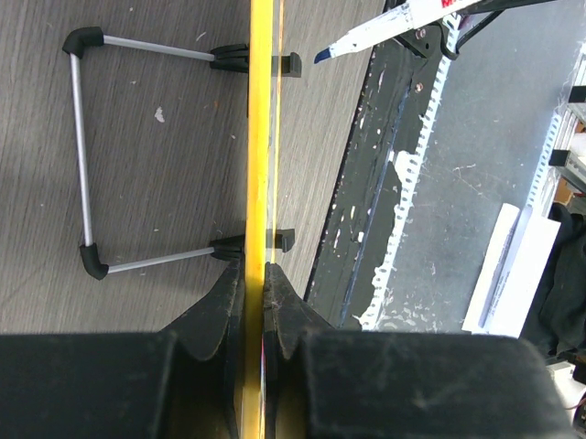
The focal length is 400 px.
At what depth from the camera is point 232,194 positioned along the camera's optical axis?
32.3 cm

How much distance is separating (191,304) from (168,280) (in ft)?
0.106

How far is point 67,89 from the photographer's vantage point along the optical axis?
0.755 feet

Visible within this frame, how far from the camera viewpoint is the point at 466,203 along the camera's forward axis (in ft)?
1.889

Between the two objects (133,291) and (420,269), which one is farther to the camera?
(420,269)

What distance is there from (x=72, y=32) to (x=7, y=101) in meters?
0.056

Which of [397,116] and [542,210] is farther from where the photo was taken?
[542,210]

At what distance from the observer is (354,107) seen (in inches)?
15.63

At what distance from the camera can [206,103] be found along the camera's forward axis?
293 millimetres

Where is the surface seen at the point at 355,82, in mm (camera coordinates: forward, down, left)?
(391, -133, -60)

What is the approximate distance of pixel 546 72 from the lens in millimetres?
657

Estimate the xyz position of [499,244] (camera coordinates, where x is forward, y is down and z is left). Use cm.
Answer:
(66.3, 4.1, -32.9)

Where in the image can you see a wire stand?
(82,155)

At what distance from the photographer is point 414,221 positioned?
0.500 meters

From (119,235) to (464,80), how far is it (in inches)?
17.70

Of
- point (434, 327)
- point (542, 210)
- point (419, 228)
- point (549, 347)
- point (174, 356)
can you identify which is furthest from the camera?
point (549, 347)

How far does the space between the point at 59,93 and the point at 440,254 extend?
1.623ft

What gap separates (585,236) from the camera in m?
1.015
